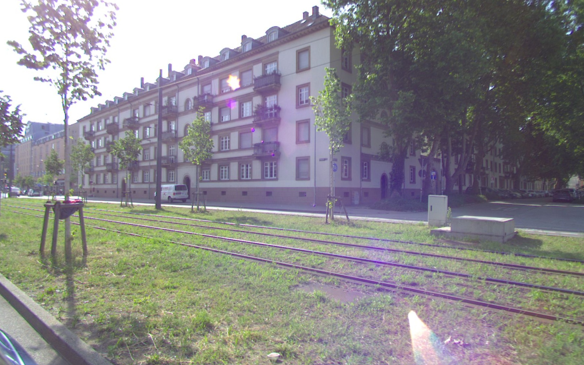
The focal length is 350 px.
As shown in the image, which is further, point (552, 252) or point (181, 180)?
point (181, 180)

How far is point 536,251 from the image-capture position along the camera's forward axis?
8.41 m

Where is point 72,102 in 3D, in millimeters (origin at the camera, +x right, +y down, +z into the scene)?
(-4638, -1657, 7352)

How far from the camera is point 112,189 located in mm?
58531

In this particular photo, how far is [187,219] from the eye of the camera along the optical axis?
18012mm

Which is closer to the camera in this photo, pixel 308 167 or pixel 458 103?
pixel 458 103

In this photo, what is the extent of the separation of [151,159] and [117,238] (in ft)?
138

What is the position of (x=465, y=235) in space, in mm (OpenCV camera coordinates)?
(5057, 1507, 10211)

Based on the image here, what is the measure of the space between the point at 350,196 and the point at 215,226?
18.4 m

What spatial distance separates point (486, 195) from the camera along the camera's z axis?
43.9 metres

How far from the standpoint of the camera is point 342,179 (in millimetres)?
30013

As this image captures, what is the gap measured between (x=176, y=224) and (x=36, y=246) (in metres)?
7.15

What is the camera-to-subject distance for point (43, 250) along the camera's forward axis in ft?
25.4

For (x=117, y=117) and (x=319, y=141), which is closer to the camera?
(x=319, y=141)

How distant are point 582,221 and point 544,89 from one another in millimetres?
27082

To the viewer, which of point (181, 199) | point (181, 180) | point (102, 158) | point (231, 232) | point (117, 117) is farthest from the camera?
point (102, 158)

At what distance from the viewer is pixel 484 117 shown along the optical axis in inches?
1611

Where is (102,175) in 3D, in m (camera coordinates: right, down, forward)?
(-33.46, -1.22, 61.63)

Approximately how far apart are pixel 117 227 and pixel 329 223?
870 cm

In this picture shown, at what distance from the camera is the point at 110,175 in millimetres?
59451

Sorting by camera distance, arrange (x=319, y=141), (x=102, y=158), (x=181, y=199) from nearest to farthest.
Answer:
(x=319, y=141)
(x=181, y=199)
(x=102, y=158)

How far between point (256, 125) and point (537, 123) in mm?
37272

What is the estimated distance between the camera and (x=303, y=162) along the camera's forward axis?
101 feet
